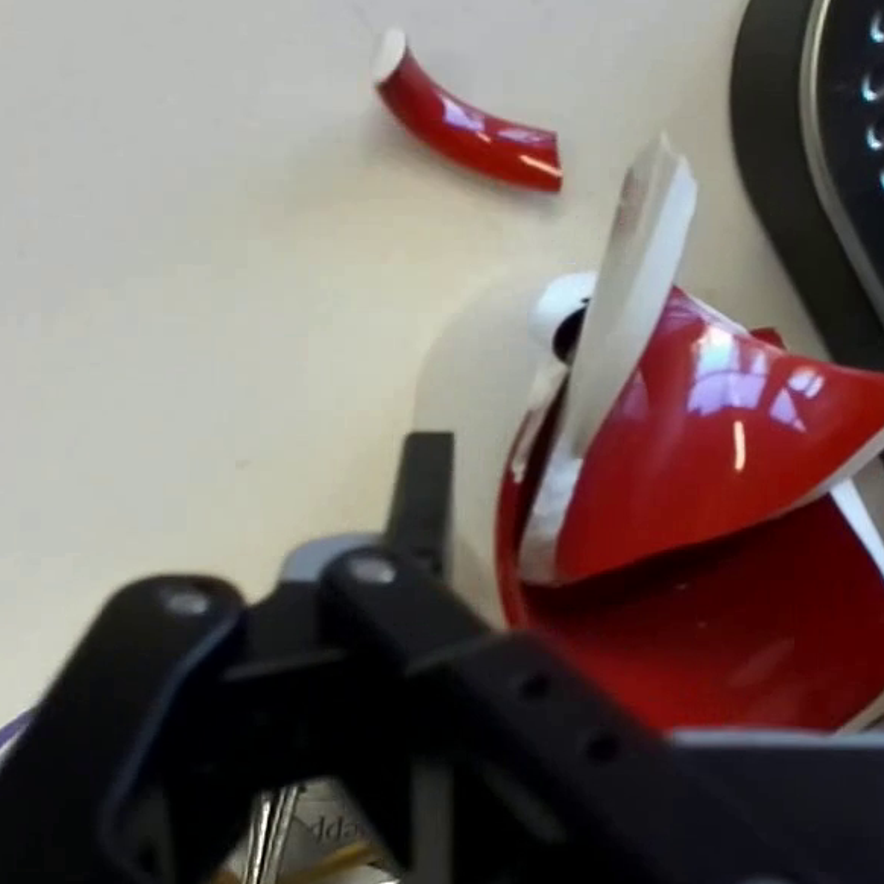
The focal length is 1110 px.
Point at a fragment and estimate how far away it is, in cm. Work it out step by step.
Location: (467, 138)
Opposite edges: (374, 63), (560, 186)
Size in pixels = sqrt((560 - 374)**2 + (186 - 63)**2) = 223 px
Real size ~ 5.5 cm
Distance from the camera = focal length * real size / size in pixels = 1110 * 5.5 / 223 = 27.4 cm
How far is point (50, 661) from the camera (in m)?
0.271
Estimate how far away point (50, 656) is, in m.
0.271
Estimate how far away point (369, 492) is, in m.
0.285
